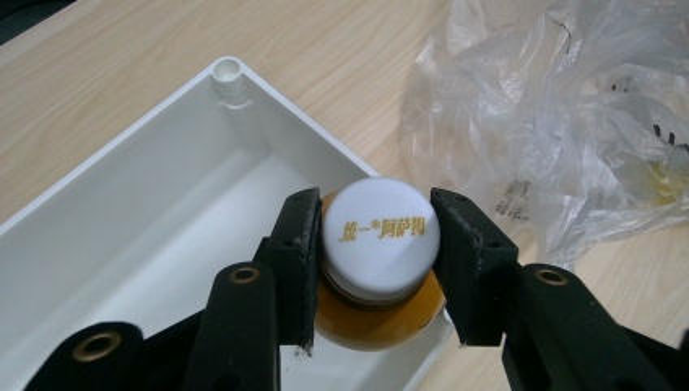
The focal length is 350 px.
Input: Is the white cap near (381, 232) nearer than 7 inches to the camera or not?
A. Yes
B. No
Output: A
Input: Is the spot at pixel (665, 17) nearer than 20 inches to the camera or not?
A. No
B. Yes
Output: B
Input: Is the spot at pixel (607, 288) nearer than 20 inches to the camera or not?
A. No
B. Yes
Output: B
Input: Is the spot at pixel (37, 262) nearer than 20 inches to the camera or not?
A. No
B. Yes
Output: B
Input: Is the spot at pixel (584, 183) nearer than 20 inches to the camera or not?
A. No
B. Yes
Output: B
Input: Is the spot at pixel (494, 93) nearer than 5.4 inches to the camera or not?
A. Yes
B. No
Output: B
